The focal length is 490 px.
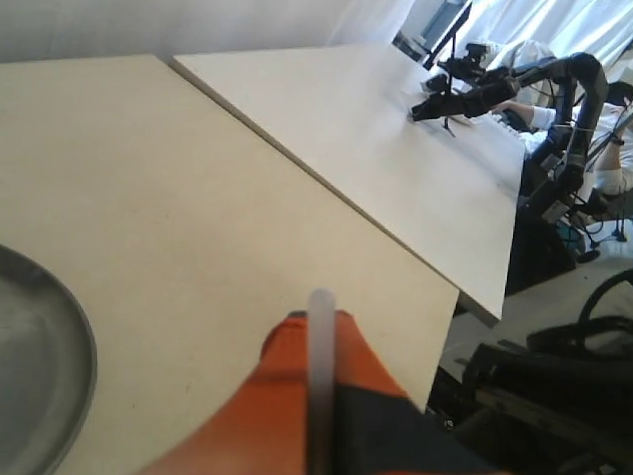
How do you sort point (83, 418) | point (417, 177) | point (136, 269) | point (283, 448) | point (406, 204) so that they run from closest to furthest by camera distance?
1. point (283, 448)
2. point (83, 418)
3. point (136, 269)
4. point (406, 204)
5. point (417, 177)

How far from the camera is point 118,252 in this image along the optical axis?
0.516 metres

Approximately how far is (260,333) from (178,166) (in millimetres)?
282

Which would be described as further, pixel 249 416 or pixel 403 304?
pixel 403 304

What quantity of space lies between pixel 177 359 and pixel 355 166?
0.604m

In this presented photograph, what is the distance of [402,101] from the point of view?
4.963 ft

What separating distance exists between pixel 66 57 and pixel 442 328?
74.0 centimetres

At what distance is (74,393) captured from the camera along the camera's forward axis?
38.5cm

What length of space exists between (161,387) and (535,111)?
1704mm

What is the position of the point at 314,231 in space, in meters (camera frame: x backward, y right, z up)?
(-0.732, -0.002, 0.008)

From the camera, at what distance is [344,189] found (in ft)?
2.842

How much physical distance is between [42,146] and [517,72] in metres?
1.063

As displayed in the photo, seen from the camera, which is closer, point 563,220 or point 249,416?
point 249,416

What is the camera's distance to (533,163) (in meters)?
1.641

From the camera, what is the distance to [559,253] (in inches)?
55.38

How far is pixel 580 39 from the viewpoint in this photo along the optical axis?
271.4 cm

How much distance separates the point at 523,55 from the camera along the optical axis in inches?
81.10

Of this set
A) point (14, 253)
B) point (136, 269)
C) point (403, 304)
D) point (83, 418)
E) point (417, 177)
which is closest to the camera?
point (83, 418)

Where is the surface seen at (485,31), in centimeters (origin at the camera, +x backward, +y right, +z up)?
(-290.1, 100.2, 122.4)

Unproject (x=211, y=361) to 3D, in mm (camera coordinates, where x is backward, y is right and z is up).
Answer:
(-475, -99, -117)

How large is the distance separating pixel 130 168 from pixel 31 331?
0.904 ft

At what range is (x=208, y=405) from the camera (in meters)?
0.441

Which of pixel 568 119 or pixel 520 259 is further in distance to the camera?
pixel 520 259
